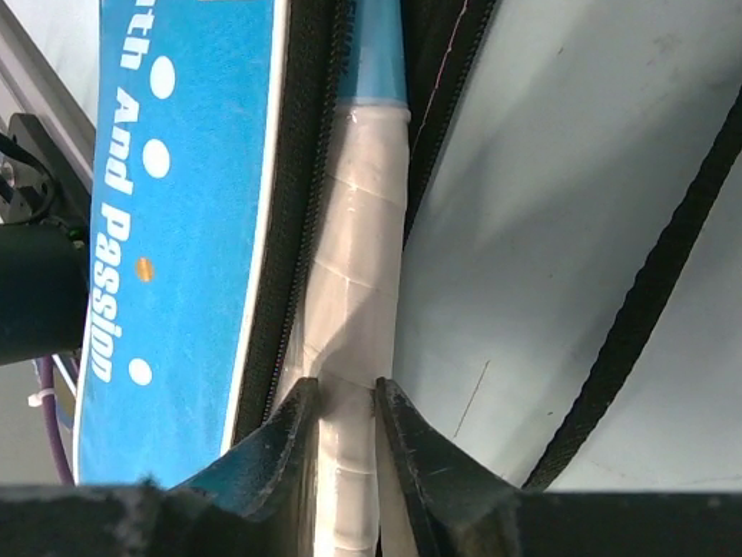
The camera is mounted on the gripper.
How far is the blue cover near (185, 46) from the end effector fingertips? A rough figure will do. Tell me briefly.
4 inches away.
